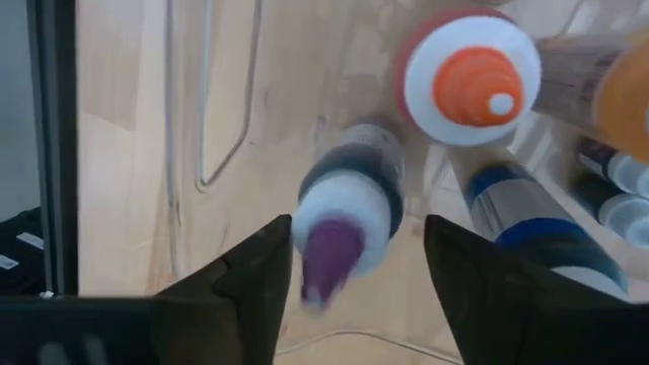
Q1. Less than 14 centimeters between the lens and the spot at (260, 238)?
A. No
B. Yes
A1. B

